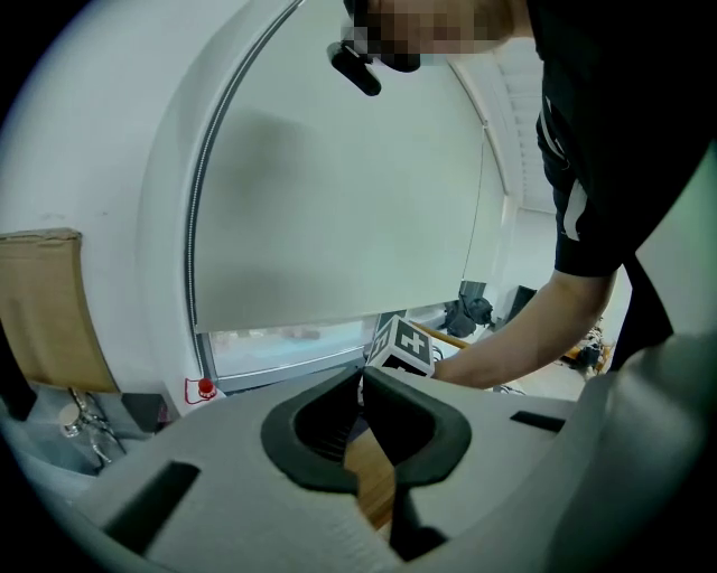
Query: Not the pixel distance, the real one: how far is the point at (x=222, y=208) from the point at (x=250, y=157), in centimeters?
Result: 14.1
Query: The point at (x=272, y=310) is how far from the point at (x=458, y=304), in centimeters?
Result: 169.2
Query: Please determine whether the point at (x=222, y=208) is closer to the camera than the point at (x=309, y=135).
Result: yes
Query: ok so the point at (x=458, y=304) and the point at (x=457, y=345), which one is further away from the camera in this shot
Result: point at (x=458, y=304)
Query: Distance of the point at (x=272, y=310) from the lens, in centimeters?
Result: 45.4
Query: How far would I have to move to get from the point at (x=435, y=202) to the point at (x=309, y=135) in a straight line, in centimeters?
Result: 70.7
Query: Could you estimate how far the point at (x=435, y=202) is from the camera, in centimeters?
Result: 80.5
